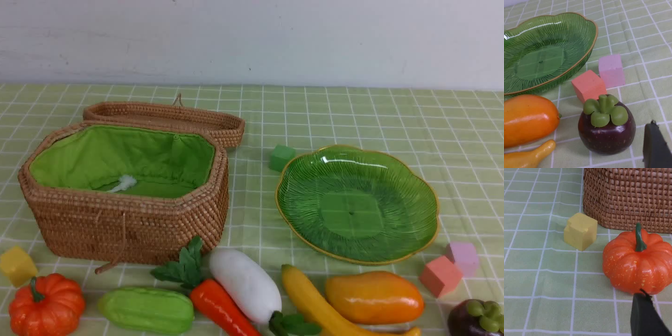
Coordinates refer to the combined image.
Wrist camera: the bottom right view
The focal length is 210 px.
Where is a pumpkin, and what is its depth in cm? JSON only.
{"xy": [640, 263], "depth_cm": 22.2}
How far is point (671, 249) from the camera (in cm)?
24.4
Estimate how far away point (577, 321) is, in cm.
22.6
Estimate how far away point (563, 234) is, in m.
0.305
